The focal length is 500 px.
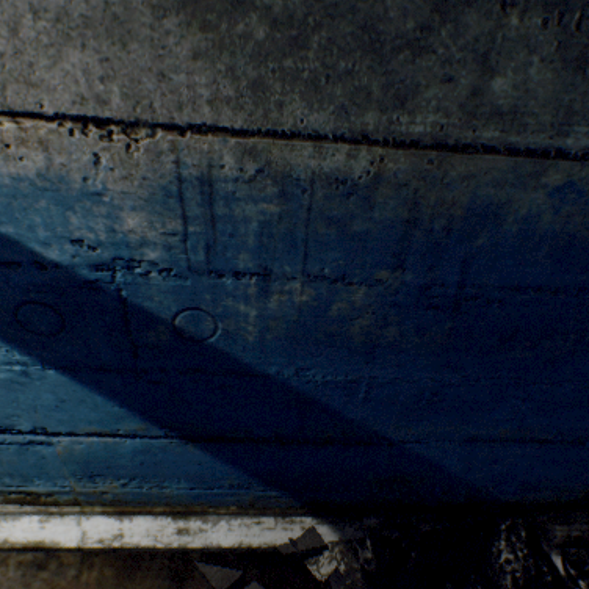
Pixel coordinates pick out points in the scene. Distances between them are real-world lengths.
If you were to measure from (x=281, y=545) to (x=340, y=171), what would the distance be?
4.87 ft

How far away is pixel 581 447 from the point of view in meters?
1.65

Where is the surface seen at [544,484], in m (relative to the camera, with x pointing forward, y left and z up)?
(1.80, -0.94, -0.71)

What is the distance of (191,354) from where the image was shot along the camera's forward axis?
1.33 meters

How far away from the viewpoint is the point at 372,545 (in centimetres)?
187

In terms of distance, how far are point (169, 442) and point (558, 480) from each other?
141 centimetres

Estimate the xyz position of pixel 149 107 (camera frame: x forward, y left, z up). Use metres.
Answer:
(0.93, 0.26, 0.33)

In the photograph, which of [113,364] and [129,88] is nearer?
[129,88]

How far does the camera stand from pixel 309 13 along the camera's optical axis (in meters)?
0.84

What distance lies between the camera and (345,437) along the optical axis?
158 cm

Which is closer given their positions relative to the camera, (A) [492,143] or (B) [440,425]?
(A) [492,143]

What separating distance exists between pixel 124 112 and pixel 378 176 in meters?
0.49

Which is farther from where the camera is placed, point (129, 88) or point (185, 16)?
point (129, 88)

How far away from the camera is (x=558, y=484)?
1806 mm

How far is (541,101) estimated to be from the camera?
0.93 meters

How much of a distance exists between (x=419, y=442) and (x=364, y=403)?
0.96ft

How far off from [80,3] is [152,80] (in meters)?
0.14

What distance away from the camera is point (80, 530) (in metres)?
1.83

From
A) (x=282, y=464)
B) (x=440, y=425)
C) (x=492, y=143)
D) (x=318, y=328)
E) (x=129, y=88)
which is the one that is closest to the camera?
(x=129, y=88)

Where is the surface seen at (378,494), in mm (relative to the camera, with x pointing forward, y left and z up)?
(1817, -314, -751)

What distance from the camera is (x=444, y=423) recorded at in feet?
5.08

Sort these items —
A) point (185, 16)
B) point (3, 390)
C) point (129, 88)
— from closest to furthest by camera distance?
point (185, 16), point (129, 88), point (3, 390)

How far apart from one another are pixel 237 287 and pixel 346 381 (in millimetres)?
446
